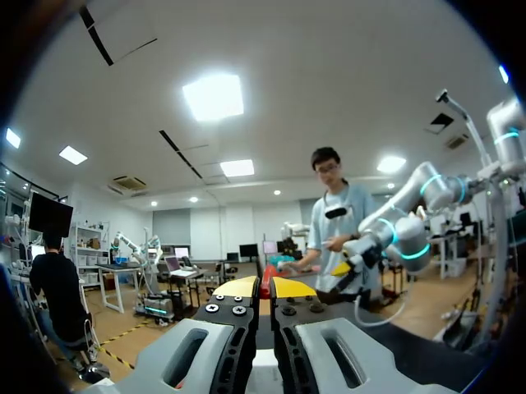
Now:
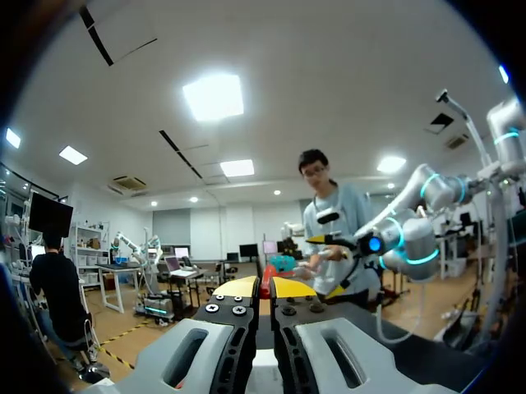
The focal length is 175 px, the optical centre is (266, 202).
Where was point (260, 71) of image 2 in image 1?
[260, 71]
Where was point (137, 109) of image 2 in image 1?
[137, 109]
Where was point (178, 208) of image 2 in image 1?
[178, 208]
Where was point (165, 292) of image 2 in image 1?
[165, 292]
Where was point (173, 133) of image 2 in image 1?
[172, 133]
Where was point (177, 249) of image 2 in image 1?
[177, 249]
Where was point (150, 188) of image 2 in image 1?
[150, 188]
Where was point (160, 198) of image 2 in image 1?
[160, 198]
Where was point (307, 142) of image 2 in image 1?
[309, 142]
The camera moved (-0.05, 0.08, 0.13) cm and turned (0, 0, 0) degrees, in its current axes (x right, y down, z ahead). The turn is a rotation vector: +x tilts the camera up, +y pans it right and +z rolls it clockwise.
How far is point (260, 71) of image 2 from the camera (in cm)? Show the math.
Same point in image 1: (260, 71)
Lens distortion: too large to triangulate
Depth by eye ~ 134.1 cm
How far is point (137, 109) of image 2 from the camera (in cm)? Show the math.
Same point in image 1: (137, 109)
Lens distortion: too large to triangulate
Depth by eye ~ 139.9 cm
